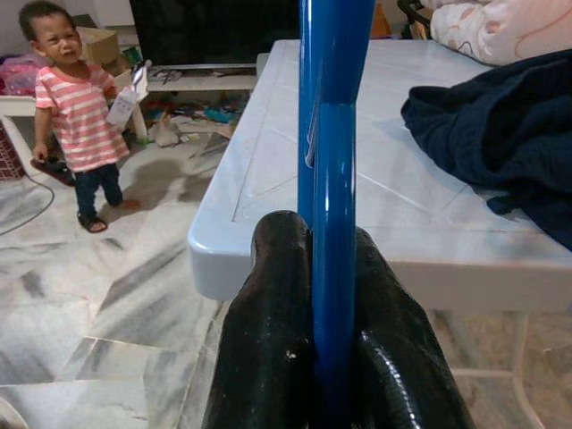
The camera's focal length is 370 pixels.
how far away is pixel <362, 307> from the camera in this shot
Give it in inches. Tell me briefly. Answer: Relative to the camera, pixel <362, 307> sits at a depth of 2.5 inches.
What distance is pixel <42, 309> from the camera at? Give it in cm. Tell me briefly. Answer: The camera is separated from pixel <42, 309> by 107.7 centimeters.
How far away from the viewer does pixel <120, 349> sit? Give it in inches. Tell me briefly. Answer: Pixel <120, 349> has a depth from the camera of 38.2 inches.
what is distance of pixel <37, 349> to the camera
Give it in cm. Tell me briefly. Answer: Pixel <37, 349> sits 97.7 centimeters from the camera.
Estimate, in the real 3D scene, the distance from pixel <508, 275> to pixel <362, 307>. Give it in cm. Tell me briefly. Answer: Measured in 3D, the distance from pixel <508, 275> to pixel <362, 307> is 19.4 centimeters.
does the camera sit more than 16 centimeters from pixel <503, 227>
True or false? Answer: True
